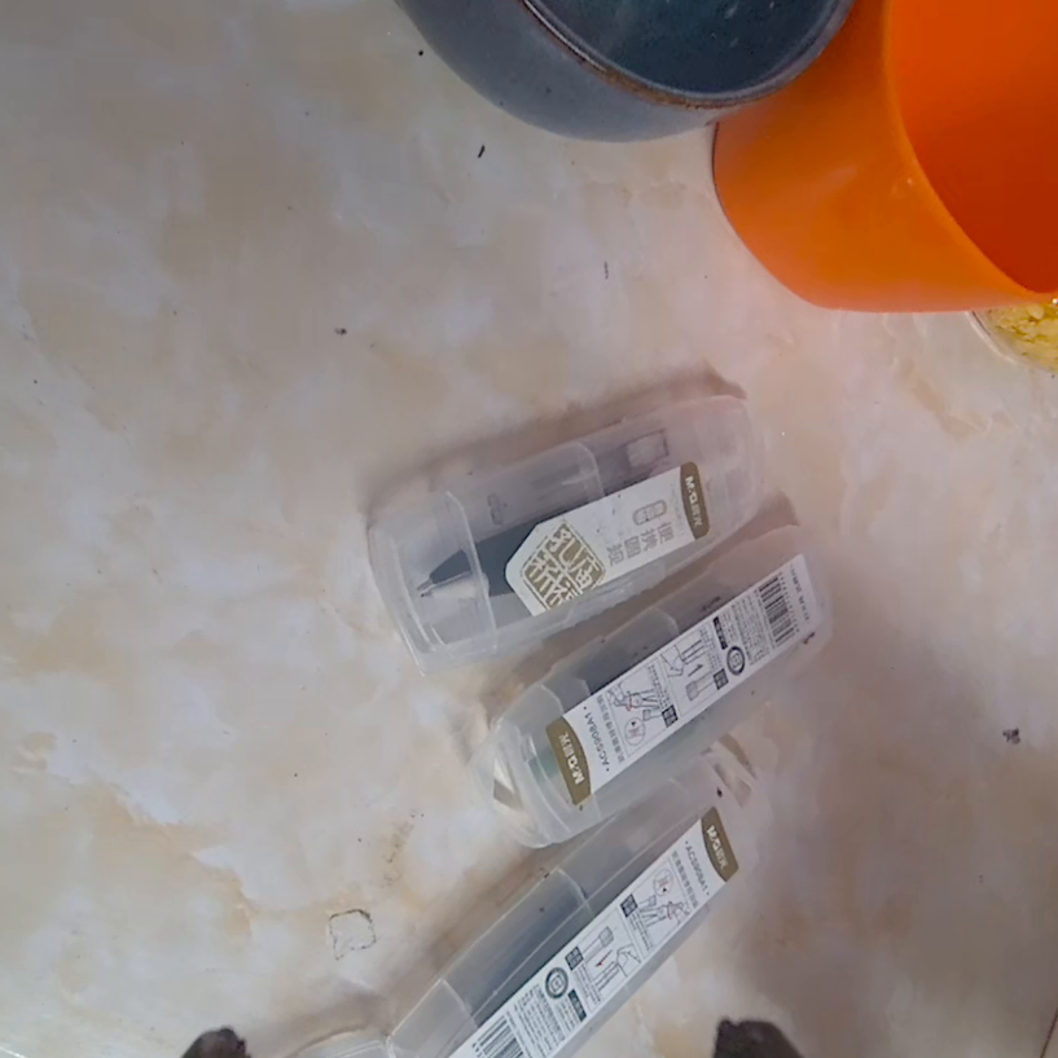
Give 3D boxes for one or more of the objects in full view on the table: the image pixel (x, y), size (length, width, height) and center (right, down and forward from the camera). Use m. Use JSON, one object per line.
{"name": "clear plastic case", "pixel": [478, 565], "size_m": [0.129, 0.044, 0.019], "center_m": [0.017, -0.001, 0.256]}
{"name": "clear plastic case", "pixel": [628, 707], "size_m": [0.125, 0.042, 0.020], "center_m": [0.039, 0.043, 0.269]}

